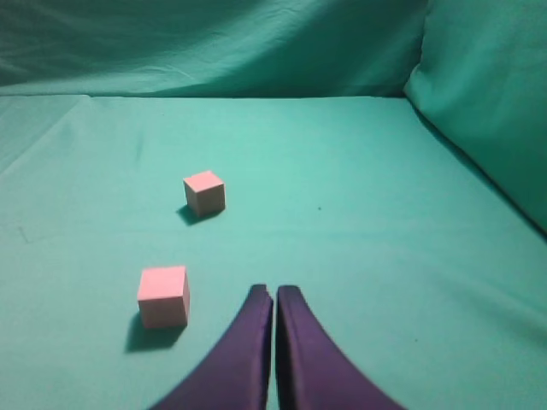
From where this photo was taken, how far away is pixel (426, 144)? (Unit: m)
0.556

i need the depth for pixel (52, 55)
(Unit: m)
0.715

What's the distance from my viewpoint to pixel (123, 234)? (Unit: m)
0.390

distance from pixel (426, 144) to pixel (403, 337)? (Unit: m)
0.328

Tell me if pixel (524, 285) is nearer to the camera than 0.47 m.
Yes.

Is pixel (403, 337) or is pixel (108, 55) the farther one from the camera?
pixel (108, 55)

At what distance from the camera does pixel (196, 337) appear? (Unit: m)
0.291

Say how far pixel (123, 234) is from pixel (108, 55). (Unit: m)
0.445

